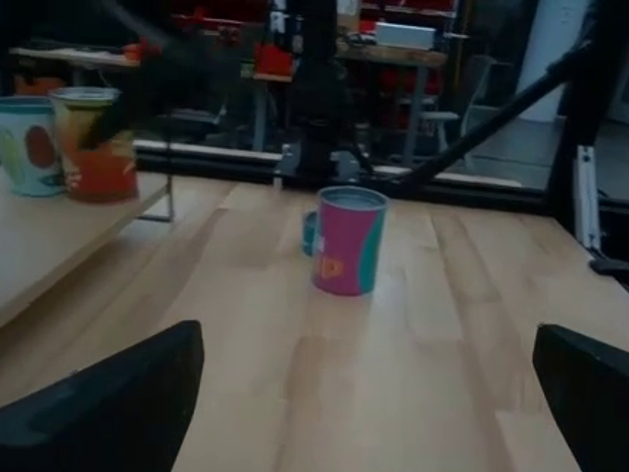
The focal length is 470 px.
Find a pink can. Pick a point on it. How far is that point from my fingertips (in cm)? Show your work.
Where the fingertips would meet: at (381, 350), depth ~ 11.0 cm
Pink can: at (346, 240), depth ~ 40.6 cm
Forward = object depth - fingertip depth = 40.6 - 11.0 = 29.6 cm
Right of the fingertips ~ -0.2 cm
Down from the fingertips ~ -4.2 cm
Straight-line distance = sqrt(forward**2 + right**2 + down**2) = sqrt(29.6**2 + (-0.2)**2 + (-4.2)**2) = 29.9 cm
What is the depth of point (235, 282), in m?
0.433
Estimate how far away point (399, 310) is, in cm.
41.9
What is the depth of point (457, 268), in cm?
50.8
